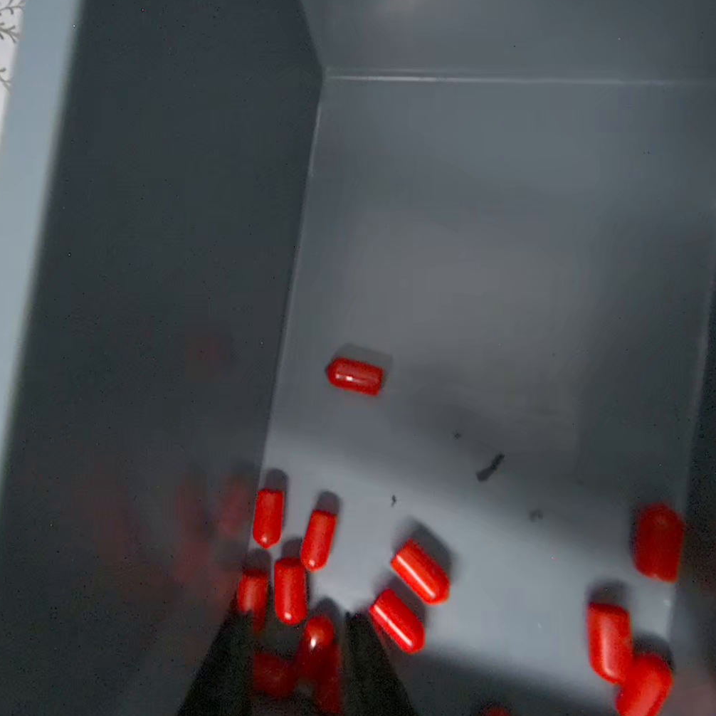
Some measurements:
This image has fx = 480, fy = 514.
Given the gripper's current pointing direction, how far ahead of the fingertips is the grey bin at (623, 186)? That'd be 94 millimeters.
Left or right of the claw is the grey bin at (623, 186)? Right!
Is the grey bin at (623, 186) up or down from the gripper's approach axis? Go up.
